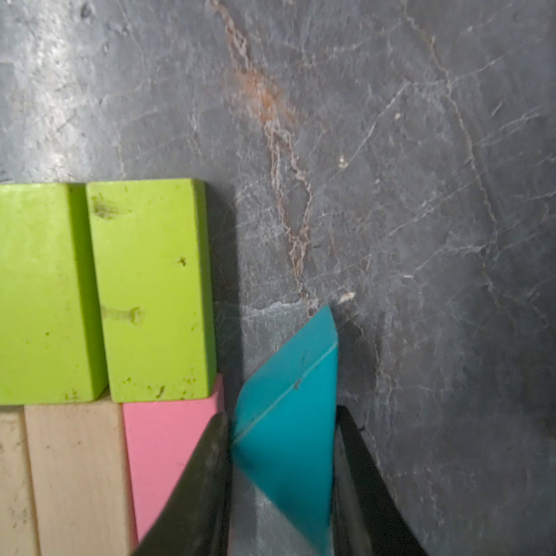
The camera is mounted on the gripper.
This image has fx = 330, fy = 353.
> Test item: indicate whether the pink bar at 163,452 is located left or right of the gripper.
Left
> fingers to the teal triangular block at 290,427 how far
0.019 metres
